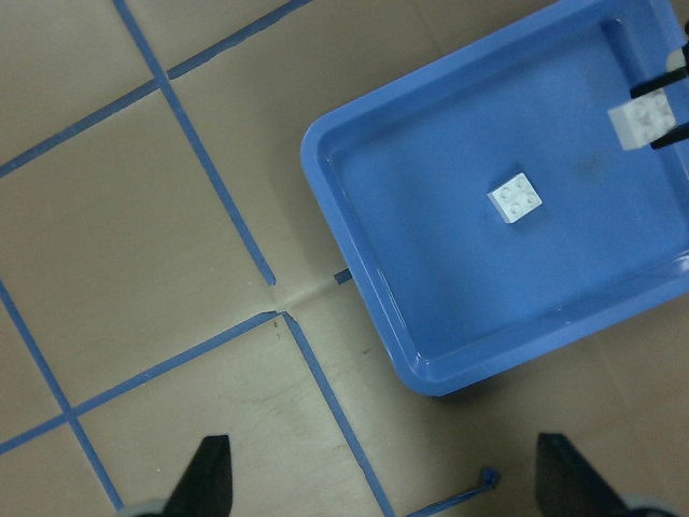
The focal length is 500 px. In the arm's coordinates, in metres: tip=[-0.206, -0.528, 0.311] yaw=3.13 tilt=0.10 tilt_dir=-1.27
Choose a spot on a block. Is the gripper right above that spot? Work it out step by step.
Block: at (515, 198)
Spot straight below the gripper: (374, 319)
Offset right in the picture ≈ 0.126 m
Offset up in the picture ≈ 0.103 m
Picture right, in the arm's axes = (cos(yaw), sin(yaw)) = (cos(3.13), sin(3.13)) = (-1.000, 0.012)
Picture up, in the arm's axes = (-sin(yaw), cos(yaw)) = (-0.012, -1.000)
Move = offset right × picture right + offset up × picture up = 0.126 × (-1.000, 0.012) + 0.103 × (-0.012, -1.000) = (-0.127, -0.101) m
Goal = tip + move = (-0.206, -0.528) + (-0.127, -0.101) = (-0.333, -0.629) m
Distance to move = √((-0.127)² + (-0.101)²) = 0.162 m
Lined up (within 0.02 m)? 0.162 ≥ 0.02, so no
